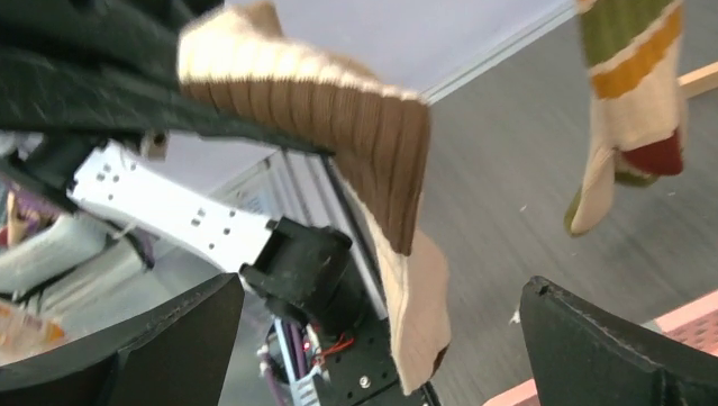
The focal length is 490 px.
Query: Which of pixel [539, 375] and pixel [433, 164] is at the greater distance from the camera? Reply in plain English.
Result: Pixel [433, 164] is farther.
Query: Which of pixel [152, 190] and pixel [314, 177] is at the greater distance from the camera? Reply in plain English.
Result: Pixel [314, 177] is farther.
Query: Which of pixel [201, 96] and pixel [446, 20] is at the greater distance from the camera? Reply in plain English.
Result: Pixel [446, 20] is farther.
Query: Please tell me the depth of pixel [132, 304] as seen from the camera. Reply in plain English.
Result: 711 mm from the camera.
